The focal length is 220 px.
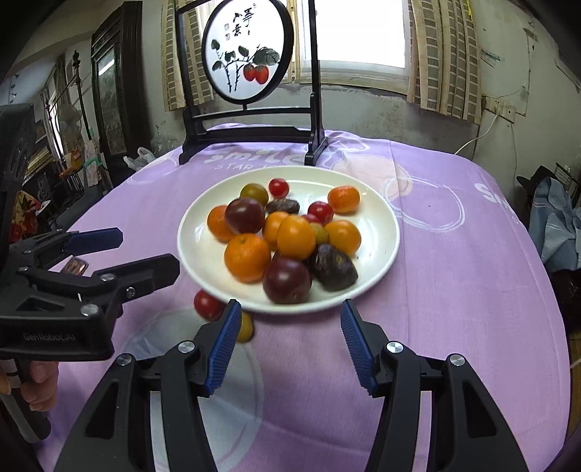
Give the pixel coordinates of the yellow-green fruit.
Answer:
(246,328)

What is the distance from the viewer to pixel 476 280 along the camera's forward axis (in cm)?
18.9

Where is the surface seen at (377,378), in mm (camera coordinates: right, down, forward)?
(30, 46, 64)

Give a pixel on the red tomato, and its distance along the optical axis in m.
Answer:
(208, 304), 0.180 m

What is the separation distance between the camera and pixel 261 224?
8.61 inches

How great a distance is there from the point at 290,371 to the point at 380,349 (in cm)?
10.2

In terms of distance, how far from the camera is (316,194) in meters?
0.318

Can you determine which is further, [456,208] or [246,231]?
[456,208]

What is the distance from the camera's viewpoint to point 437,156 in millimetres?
418

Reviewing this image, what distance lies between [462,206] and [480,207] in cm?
4.7

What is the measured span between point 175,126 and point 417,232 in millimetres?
1556

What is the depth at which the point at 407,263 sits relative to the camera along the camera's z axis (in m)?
0.223

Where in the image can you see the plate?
(381, 232)

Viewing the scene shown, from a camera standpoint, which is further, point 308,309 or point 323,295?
point 323,295

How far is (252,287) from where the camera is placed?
208 millimetres

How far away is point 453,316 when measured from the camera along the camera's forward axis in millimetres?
168

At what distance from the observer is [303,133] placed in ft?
1.439

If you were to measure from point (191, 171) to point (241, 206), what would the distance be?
30.1 cm

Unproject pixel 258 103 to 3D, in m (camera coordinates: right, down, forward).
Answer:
(-0.175, -0.748, 0.983)

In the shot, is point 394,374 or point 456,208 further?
point 456,208
